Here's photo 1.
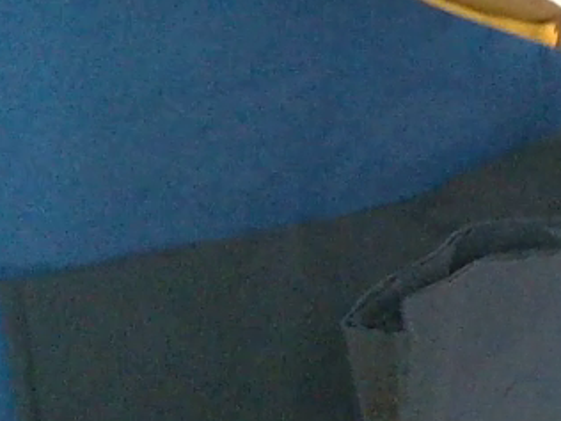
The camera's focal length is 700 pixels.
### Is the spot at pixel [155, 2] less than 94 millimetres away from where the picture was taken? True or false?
false

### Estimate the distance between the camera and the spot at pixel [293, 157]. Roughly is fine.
I'd estimate 214 millimetres.

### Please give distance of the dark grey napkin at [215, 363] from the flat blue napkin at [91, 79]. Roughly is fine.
It's about 86 millimetres.

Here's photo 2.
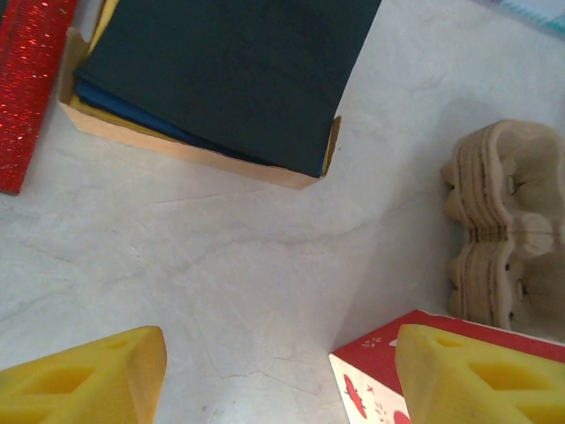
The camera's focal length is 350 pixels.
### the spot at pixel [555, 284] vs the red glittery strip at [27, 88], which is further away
The spot at pixel [555, 284] is the farther one.

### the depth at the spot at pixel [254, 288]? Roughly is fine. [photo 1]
The depth is 205 millimetres.

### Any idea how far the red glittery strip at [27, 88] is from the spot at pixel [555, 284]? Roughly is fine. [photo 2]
approx 483 millimetres

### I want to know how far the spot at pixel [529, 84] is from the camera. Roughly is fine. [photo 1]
About 215 millimetres.

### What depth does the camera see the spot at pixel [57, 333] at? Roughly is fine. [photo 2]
It's 268 millimetres away.

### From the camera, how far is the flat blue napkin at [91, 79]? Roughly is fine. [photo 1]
Looks like 202 millimetres.

